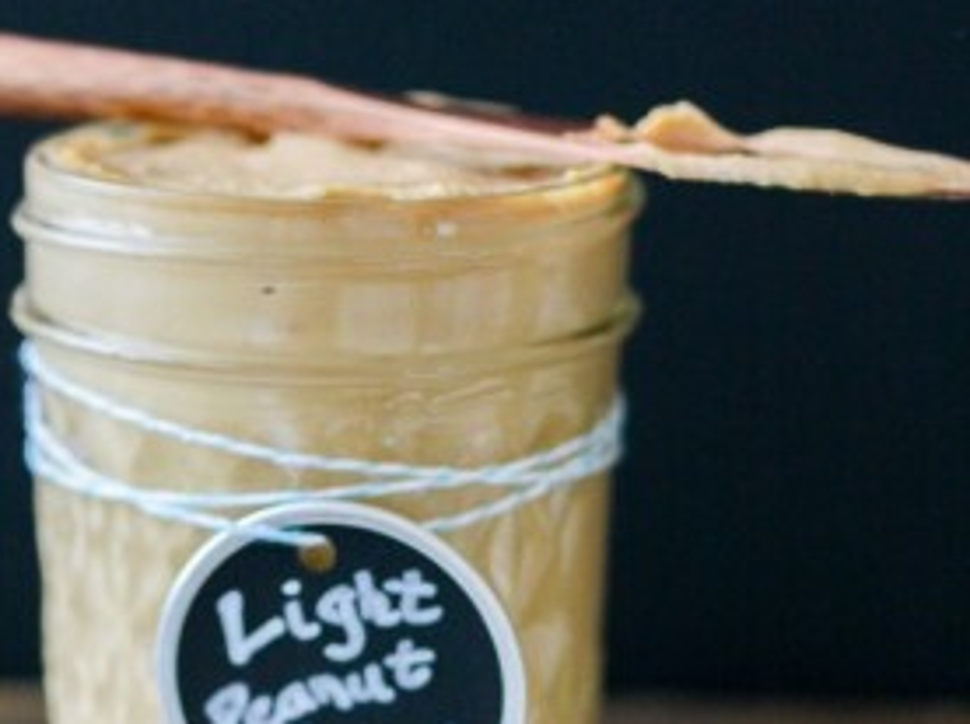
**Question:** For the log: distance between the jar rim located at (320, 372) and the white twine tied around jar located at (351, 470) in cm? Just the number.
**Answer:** 1.2

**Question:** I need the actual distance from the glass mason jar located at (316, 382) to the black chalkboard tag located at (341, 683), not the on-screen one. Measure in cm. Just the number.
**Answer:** 3.5

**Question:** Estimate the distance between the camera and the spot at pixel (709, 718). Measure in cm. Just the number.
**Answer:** 52.8

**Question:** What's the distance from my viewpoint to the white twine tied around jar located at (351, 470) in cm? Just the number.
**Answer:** 39.2

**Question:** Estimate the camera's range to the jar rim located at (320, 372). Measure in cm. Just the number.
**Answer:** 38.8

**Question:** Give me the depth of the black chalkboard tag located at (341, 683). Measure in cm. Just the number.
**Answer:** 39.8

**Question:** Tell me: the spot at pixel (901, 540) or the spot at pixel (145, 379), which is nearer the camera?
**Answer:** spot at pixel (145, 379)

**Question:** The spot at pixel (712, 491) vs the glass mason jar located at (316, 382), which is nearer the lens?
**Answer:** glass mason jar located at (316, 382)

